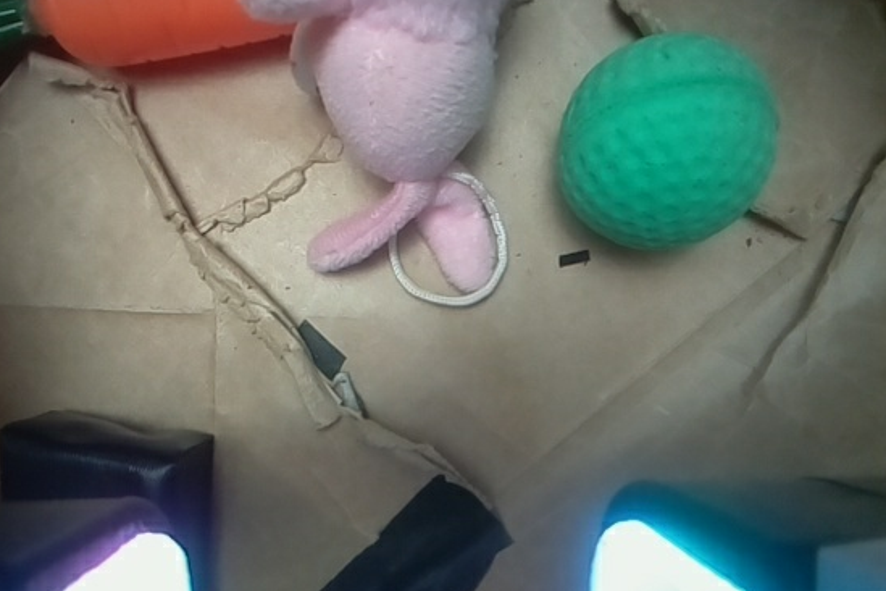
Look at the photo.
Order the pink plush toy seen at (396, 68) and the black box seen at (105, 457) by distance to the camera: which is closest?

the pink plush toy

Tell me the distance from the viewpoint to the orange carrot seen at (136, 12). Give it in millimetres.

102 mm

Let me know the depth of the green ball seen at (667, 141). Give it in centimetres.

8.8 cm

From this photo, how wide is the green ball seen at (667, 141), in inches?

1.5 in

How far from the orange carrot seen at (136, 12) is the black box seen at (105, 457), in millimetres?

93 mm

